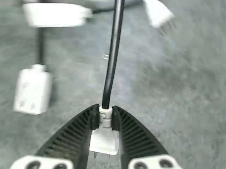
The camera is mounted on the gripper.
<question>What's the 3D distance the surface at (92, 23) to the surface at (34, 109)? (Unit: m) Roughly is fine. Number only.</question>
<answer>0.12</answer>
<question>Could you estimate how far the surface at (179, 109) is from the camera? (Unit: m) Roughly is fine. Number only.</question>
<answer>0.21</answer>
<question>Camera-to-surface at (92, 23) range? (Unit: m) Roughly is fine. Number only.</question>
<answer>0.20</answer>
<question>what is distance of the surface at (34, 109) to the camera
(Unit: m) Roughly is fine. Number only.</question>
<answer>0.18</answer>
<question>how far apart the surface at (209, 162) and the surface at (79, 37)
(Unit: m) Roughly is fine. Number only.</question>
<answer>0.24</answer>
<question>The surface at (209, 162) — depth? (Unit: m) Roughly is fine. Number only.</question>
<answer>0.22</answer>
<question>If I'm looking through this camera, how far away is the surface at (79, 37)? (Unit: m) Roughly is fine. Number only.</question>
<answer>0.20</answer>
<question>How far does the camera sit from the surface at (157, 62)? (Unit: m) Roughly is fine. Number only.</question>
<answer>0.20</answer>
